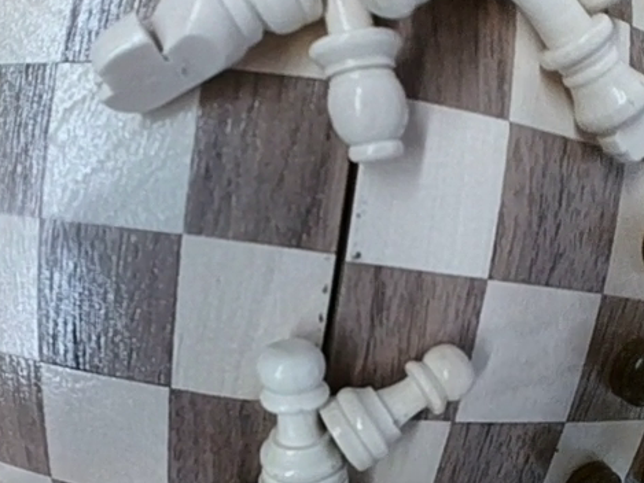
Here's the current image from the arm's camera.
<question>Camera distance of the point at (180,150)?</question>
<answer>That's 8.0 centimeters.</answer>
<question>Find the depth of the point at (95,467).</question>
<answer>Maybe 8.6 centimeters.</answer>
<question>dist the point at (180,150) to the point at (150,177)?</question>
<answer>0.7 centimeters or so.</answer>
<question>How far does the point at (280,298) sit from the point at (95,467)?</question>
<answer>It's about 5.8 centimeters.</answer>
<question>distance the point at (110,205) and the point at (375,271)</question>
<answer>roughly 5.0 centimeters</answer>
